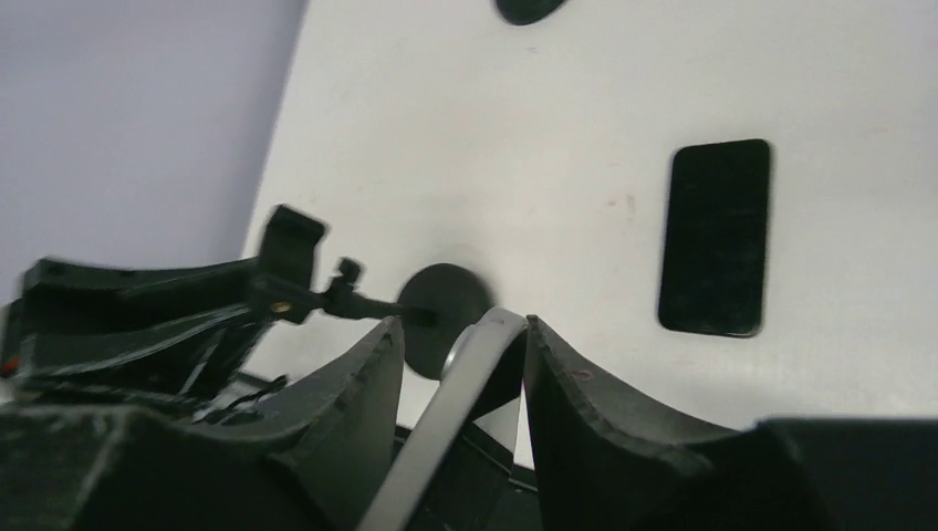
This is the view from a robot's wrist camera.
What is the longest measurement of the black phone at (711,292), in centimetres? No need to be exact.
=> Approximately 15 cm
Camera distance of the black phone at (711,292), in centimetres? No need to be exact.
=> Approximately 34 cm
